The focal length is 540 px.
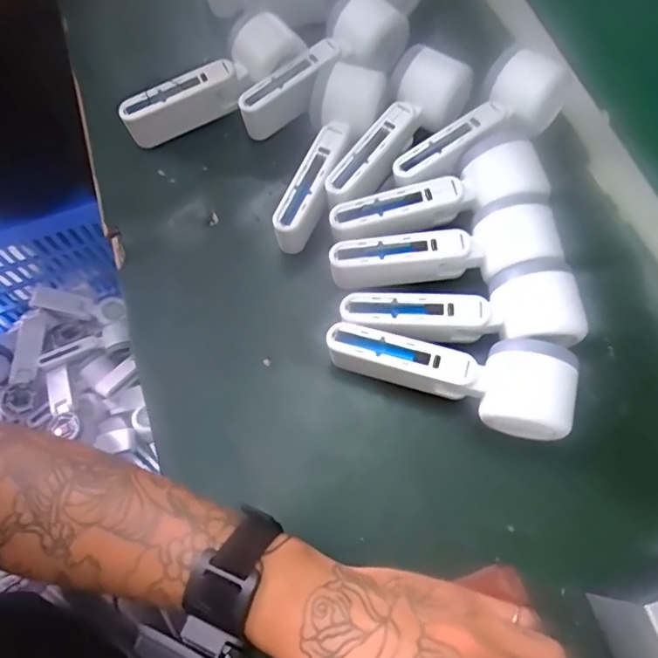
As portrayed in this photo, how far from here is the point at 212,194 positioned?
0.455m

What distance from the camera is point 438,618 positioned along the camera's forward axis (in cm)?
26.6

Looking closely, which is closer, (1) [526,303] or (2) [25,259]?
(1) [526,303]

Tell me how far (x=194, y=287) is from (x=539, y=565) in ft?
1.037

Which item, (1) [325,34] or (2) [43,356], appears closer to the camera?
(1) [325,34]

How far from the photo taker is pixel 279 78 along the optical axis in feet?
1.480

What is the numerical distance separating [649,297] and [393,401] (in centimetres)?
20.8

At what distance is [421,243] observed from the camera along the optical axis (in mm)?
391

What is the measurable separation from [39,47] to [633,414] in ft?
2.789

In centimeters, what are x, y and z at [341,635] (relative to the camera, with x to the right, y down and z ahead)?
(0.6, 15.0, 26.4)

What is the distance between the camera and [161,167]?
1.519 ft

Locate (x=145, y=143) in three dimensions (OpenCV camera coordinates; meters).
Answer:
(-0.156, -0.158, 0.460)

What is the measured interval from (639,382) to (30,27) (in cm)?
79.3

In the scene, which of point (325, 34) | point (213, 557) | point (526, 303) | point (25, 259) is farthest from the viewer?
point (25, 259)

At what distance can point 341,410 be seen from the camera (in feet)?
1.317

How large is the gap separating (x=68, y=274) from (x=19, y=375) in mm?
189

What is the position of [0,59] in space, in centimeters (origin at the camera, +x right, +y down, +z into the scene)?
(-45.5, -37.3, 74.9)

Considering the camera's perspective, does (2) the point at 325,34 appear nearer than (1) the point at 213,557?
No

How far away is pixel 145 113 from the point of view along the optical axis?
1.450ft

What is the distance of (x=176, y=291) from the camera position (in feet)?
1.388

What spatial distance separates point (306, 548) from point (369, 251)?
209 millimetres

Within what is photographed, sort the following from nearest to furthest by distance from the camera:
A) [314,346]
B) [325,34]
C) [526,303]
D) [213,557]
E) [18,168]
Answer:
1. [213,557]
2. [526,303]
3. [314,346]
4. [325,34]
5. [18,168]

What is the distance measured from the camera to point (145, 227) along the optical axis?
0.440 meters
